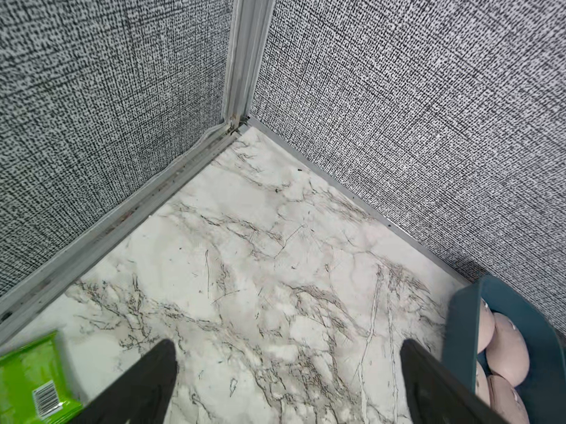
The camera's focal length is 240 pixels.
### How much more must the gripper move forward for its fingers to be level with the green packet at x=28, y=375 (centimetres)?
6.6 centimetres

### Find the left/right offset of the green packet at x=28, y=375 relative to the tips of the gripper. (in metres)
left: 0.225 metres

